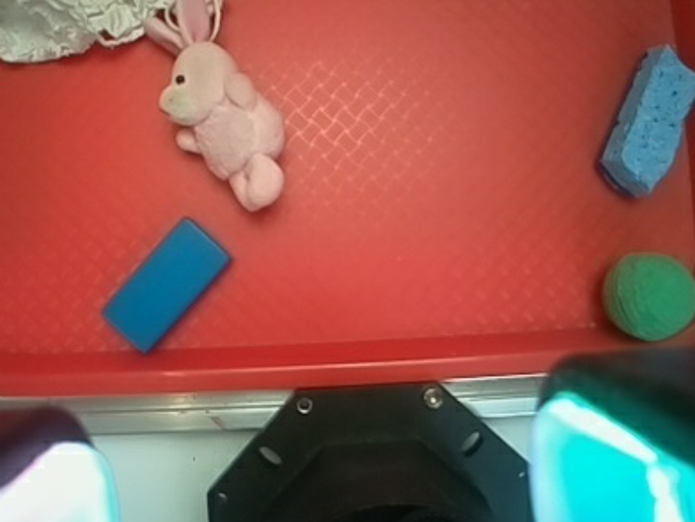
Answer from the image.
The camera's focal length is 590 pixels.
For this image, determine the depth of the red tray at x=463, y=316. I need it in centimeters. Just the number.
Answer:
29.9
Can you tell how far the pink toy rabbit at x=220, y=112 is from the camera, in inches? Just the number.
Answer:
10.5
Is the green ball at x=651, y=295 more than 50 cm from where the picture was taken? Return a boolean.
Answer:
False
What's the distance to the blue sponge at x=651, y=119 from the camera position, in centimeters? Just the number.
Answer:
29.2
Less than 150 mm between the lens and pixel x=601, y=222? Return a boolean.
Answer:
False
